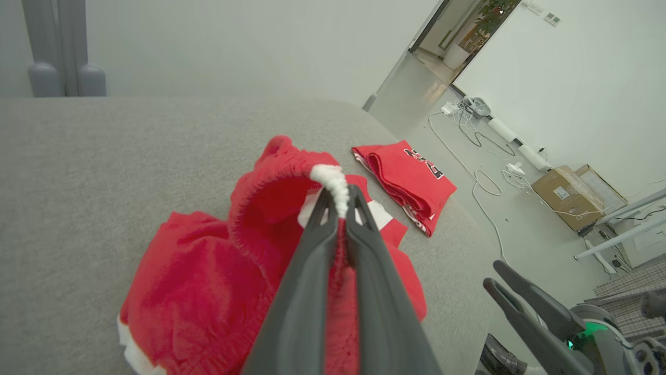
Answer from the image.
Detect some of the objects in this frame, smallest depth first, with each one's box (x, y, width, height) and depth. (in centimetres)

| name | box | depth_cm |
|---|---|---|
| folded red cloth | [352, 140, 104, 96] | 40.7 |
| cardboard box | [532, 166, 72, 65] | 207.5 |
| cardboard box | [575, 165, 53, 50] | 228.2 |
| white power strip | [440, 103, 22, 13] | 252.1 |
| white cable | [444, 101, 33, 31] | 274.2 |
| white plant pot | [443, 44, 27, 26] | 425.8 |

